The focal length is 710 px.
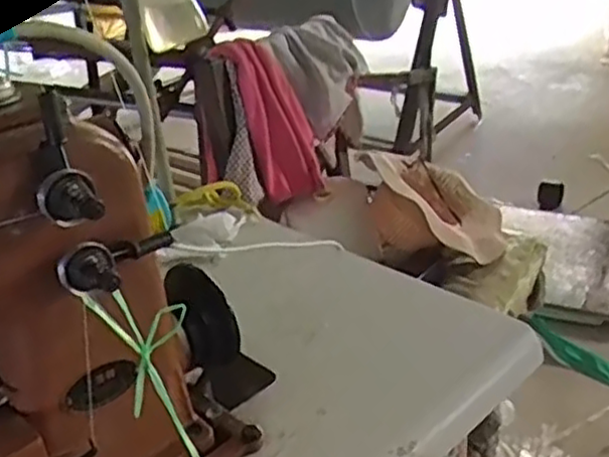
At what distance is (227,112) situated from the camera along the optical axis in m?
1.25

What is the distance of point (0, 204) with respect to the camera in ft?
1.31

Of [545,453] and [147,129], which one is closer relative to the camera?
[147,129]

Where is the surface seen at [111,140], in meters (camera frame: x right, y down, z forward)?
(-0.123, -0.056, 0.461)

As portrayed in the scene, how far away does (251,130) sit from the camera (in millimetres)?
1267

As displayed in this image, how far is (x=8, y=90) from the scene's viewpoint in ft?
1.43

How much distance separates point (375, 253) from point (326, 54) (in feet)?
1.37

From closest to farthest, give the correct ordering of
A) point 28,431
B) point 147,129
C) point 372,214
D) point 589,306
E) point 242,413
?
point 28,431, point 147,129, point 242,413, point 372,214, point 589,306

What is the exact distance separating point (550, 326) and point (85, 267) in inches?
61.55

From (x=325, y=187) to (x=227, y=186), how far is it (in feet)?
1.37

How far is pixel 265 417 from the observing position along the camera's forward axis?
1.865 feet

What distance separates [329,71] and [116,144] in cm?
100.8

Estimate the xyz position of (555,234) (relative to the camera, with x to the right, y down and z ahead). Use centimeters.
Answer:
(84.8, 1.9, 236.7)

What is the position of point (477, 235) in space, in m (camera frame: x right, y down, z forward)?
(0.336, 0.013, 1.366)

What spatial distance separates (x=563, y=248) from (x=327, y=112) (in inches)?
42.62

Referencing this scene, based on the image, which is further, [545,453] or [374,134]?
[374,134]

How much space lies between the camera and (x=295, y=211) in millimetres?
1309

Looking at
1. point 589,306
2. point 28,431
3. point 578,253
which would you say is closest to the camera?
point 28,431

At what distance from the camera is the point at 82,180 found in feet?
1.37

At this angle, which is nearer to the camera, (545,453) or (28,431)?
(28,431)

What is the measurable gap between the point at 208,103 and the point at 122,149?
812 millimetres

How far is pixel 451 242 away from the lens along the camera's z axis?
1.25 m

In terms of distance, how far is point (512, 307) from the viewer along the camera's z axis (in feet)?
4.07
